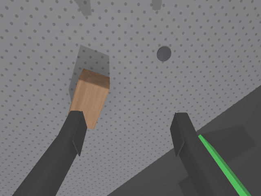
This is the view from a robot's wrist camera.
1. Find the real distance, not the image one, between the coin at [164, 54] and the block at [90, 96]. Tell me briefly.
Around 11.8 centimetres.
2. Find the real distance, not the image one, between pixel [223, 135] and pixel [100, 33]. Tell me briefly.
Around 183.3 centimetres.
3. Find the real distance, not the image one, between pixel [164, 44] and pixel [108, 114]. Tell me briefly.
Around 13.9 centimetres.
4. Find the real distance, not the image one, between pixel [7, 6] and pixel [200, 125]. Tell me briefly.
Around 33.7 centimetres.
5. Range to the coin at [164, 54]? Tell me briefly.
I'd say 21.7 centimetres.
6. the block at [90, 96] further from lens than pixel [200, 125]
nope
